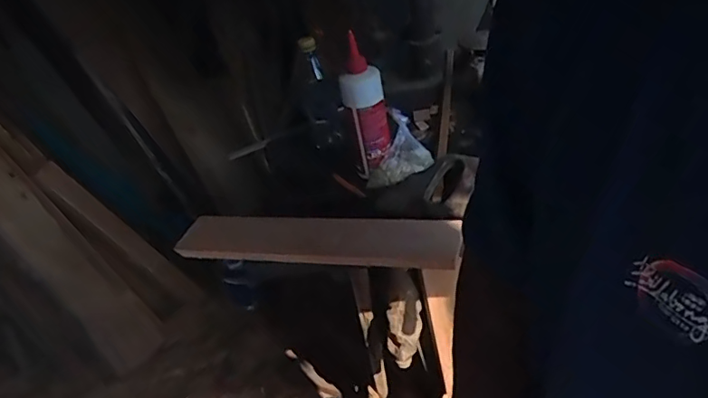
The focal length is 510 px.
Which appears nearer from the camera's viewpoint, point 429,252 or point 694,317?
point 694,317

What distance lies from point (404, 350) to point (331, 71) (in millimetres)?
565

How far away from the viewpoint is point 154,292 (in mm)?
1856

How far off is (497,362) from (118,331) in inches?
66.11

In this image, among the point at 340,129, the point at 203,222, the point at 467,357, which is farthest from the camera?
the point at 340,129

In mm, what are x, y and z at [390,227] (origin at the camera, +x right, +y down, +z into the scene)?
(53, 41, 740)

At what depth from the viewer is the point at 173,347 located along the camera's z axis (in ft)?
5.780

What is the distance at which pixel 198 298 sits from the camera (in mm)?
1931

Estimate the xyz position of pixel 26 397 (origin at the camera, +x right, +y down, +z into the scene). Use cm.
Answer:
(-100.7, 61.1, 158.4)

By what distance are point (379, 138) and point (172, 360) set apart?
125.5 cm

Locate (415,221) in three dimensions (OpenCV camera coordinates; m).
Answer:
(0.087, 0.032, 0.737)

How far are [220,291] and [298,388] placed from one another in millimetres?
594

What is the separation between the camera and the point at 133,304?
1788 mm

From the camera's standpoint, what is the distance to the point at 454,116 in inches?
40.86

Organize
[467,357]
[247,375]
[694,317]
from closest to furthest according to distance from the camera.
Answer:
1. [694,317]
2. [467,357]
3. [247,375]

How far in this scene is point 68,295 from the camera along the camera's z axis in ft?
5.429

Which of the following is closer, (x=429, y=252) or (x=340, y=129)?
(x=429, y=252)

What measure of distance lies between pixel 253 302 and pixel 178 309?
27.9 centimetres

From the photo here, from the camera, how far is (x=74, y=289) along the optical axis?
1.669 m

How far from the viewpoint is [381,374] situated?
1.230 metres

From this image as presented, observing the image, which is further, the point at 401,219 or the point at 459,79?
the point at 459,79

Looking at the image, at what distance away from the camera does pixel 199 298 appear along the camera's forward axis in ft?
6.337

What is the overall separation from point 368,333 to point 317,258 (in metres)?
0.488
